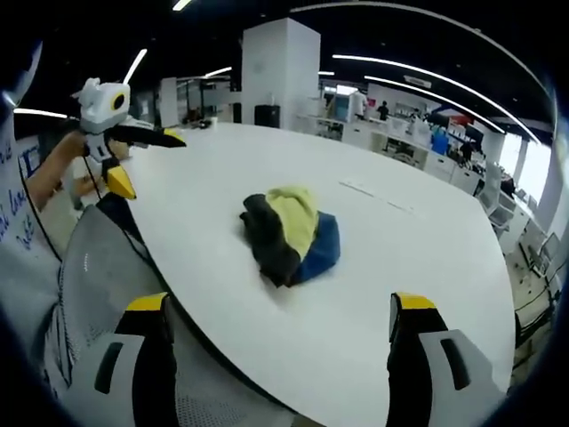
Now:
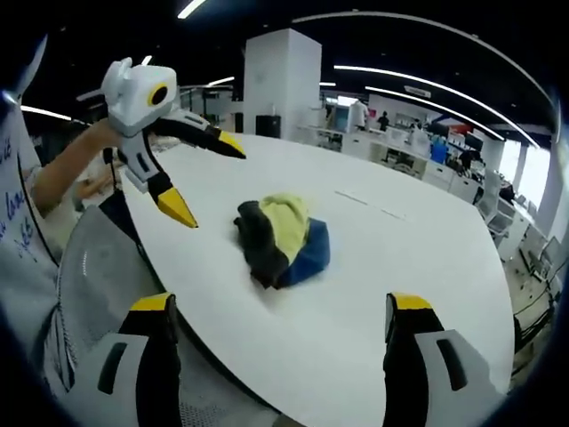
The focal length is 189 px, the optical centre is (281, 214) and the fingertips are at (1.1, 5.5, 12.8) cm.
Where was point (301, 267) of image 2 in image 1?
[312, 263]
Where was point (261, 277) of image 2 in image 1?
[271, 274]
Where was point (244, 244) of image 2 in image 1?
[251, 239]
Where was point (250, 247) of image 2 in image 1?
[258, 243]
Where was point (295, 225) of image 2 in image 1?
[305, 219]
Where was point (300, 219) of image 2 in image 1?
[310, 213]
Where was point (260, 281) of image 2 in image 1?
[270, 278]
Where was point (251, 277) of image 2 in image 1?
[260, 274]
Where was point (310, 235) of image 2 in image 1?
[320, 229]
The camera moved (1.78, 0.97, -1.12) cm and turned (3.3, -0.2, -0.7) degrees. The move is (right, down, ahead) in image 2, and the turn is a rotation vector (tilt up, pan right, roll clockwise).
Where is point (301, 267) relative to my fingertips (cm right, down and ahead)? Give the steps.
Match in image 1: (312, 263)
Lens distortion: small
With the camera's turn undone = (312, 263) rotated by (-3.3, 0.2, 0.7) degrees = (313, 275)
Disparity in x = 313 - 301 = 12 px
Pixels from centre = 313 - 281 = 32 px
Depth = (focal length * move right - pixels from centre * move ahead) / disparity = (189 * 1.78 - 32 * (-1.12)) / 12 = (336.42 - (-35.84)) / 12 = 372.26 / 12 = 31.0 cm
Right of the camera ~ 3.5 cm
Down from the camera ~ 8.9 cm
Offset = (right, down, depth) - fingertips = (3.5, 8.9, 31.0) - (1.1, 5.5, 12.8) = (2.4, 3.4, 18.2) cm
Between the fingers? no
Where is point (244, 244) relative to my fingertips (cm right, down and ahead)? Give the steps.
Match in image 1: (251, 239)
Lens distortion: small
With the camera's turn undone = (251, 239) rotated by (-3.3, 0.2, 0.7) degrees = (251, 250)
Disparity in x = 251 - 244 = 7 px, too small to triangulate
Estimated depth ~ 37.8 cm
Right of the camera ~ -7.6 cm
Down from the camera ~ 6.1 cm
Offset = (right, down, depth) - fingertips = (-7.6, 6.1, 37.8) - (1.1, 5.5, 12.8) = (-8.7, 0.6, 25.0) cm
Between the fingers? no
